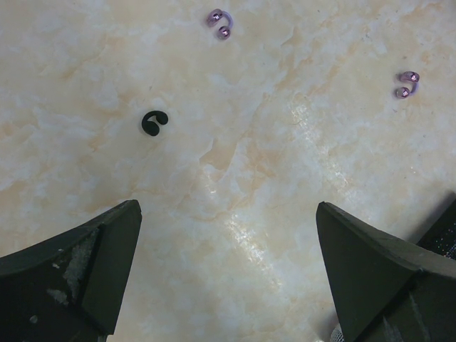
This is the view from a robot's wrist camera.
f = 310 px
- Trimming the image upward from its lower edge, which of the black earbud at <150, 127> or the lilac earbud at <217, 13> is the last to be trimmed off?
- the lilac earbud
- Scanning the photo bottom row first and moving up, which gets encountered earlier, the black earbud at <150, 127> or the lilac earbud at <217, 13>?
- the black earbud
